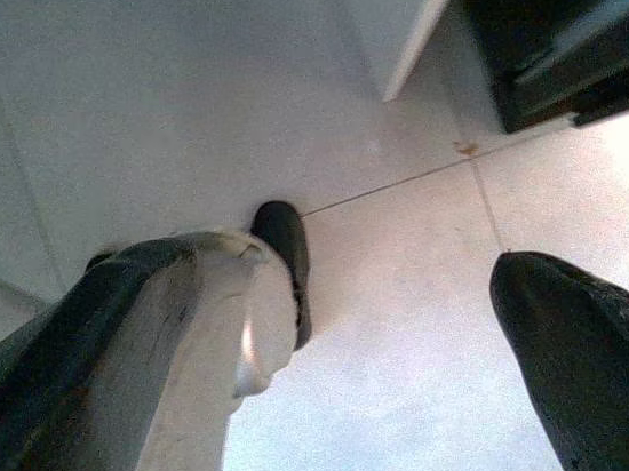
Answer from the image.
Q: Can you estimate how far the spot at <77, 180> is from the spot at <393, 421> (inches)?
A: 20 inches.
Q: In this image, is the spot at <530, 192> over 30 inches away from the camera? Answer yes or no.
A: No.
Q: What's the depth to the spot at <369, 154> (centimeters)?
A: 59 centimeters.
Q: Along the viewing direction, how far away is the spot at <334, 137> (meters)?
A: 0.58 meters.
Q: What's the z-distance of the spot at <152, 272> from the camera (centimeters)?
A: 8 centimeters.
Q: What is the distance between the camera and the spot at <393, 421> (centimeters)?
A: 61 centimeters.
